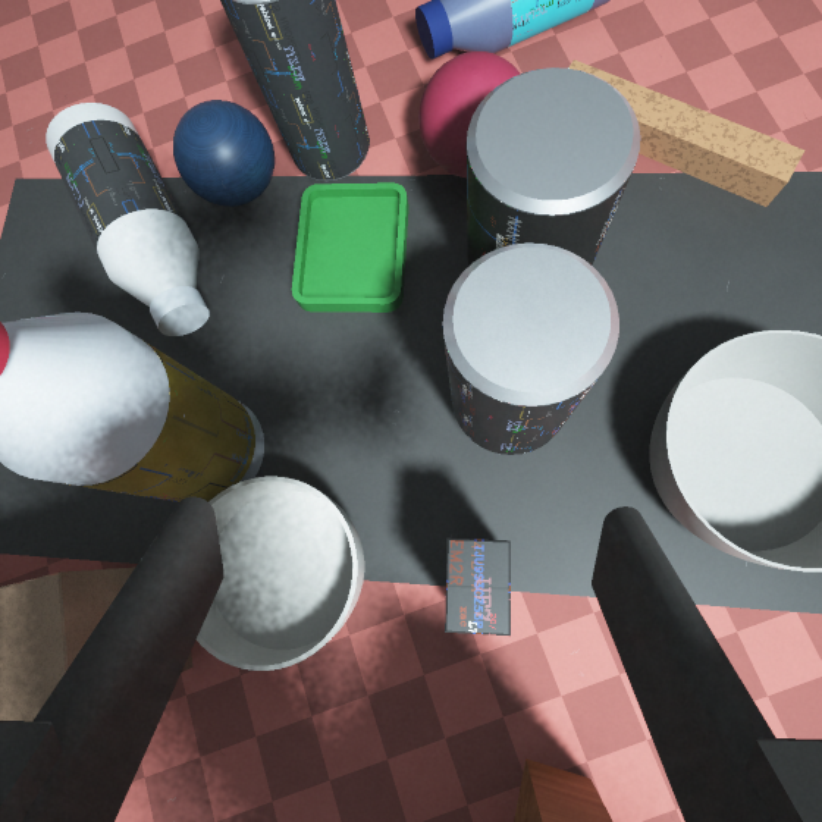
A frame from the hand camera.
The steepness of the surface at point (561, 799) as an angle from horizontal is 90 degrees.
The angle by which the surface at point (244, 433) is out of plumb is 0 degrees.
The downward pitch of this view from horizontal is 75 degrees.
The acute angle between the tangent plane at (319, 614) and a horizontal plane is 0 degrees.
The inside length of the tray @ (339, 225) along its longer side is 7.4 cm.
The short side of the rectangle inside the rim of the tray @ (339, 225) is 5.9 cm.
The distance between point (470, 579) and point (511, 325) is 9.9 cm.
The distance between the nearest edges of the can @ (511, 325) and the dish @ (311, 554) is 7.8 cm.
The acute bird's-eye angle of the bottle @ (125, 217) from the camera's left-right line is 60 degrees.
